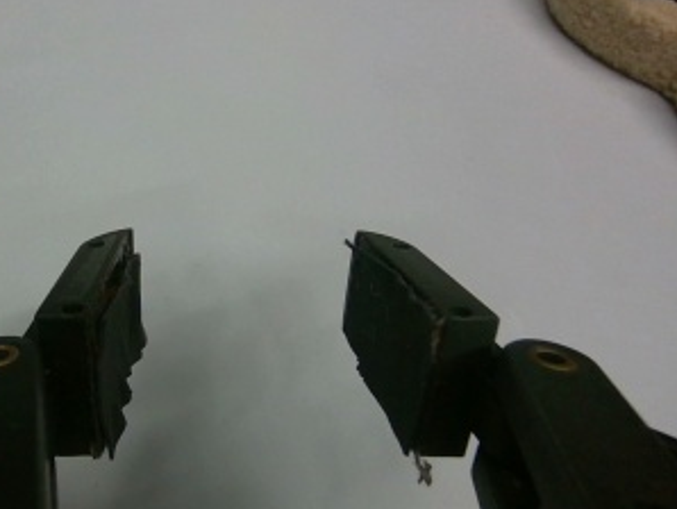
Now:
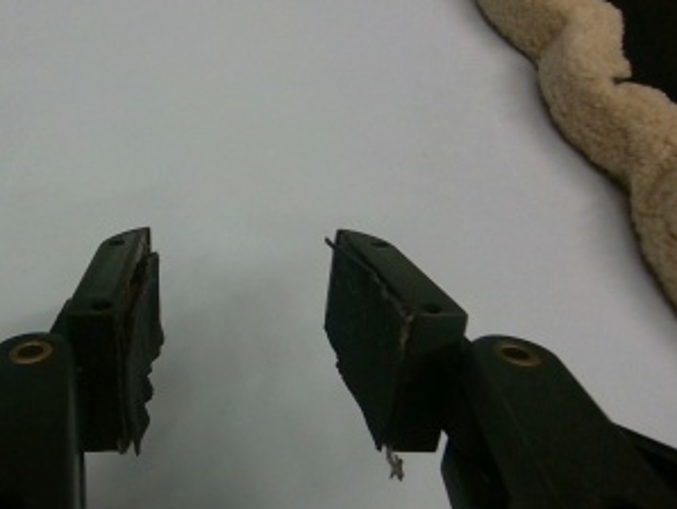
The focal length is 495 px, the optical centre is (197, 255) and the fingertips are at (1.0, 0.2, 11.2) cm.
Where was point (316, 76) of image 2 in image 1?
[356, 78]
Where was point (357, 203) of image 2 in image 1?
[389, 204]
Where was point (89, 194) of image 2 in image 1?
[100, 192]
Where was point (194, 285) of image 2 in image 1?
[206, 285]
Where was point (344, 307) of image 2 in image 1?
[364, 310]
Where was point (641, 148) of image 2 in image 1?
out of view
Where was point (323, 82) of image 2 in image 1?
[363, 85]
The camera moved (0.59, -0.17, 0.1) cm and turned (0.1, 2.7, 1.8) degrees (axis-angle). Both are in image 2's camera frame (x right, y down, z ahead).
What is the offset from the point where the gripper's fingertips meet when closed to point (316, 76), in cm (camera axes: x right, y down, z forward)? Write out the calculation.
Same point in image 1: (356, 78)
Lens distortion: small
With the camera's turn undone = (356, 78) rotated by (-0.1, -2.7, -1.8) degrees = (325, 77)
Parallax in x = 325 - 316 = 9 px, too small to triangulate
Depth by eye: about 23.3 cm
Right of the camera = (x - centre x) * depth / focal length = (316 - 197) * 23.3 / 495 = 5.6 cm
Down from the camera = (y - centre y) * depth / focal length = (76 - 255) * 23.3 / 495 = -8.4 cm
Offset = (right, down, depth) - fingertips = (5.6, -8.4, 23.3) - (1.0, 0.2, 11.2) = (4.6, -8.6, 12.1) cm
If I closed now, would that point be between the fingertips? no
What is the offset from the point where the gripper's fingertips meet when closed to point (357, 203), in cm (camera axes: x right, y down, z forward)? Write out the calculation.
Same point in image 1: (389, 204)
Lens distortion: small
With the camera's turn undone = (389, 204) rotated by (-0.1, -2.7, -1.8) degrees = (361, 200)
Parallax in x = 361 - 357 = 4 px, too small to triangulate
Depth by eye: about 19.0 cm
Right of the camera = (x - centre x) * depth / focal length = (357 - 197) * 19.0 / 495 = 6.1 cm
Down from the camera = (y - centre y) * depth / focal length = (203 - 255) * 19.0 / 495 = -2.0 cm
Offset = (right, down, depth) - fingertips = (6.1, -2.0, 19.0) - (1.0, 0.2, 11.2) = (5.1, -2.2, 7.8) cm
If I closed now, would that point be between the fingertips? no
